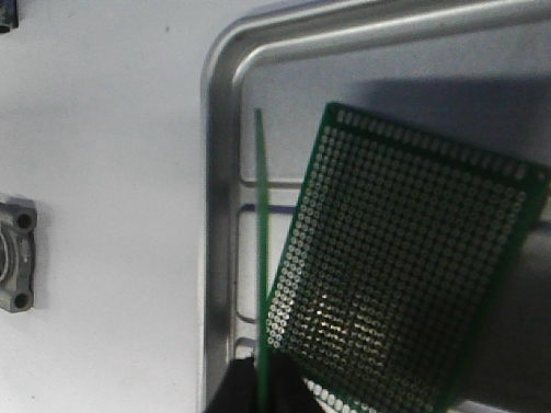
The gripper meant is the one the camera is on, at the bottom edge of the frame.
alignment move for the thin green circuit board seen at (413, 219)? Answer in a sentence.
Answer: Move the gripper 3.7 cm to the right and 3.1 cm up.
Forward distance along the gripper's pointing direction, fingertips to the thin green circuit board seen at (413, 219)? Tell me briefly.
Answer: Around 3.2 cm to go.
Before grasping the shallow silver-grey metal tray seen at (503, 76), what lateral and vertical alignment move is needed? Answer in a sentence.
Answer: The offset is 5.3 cm to the right and 6.5 cm up.
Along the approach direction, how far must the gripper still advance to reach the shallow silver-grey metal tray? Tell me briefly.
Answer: About 2.9 cm.
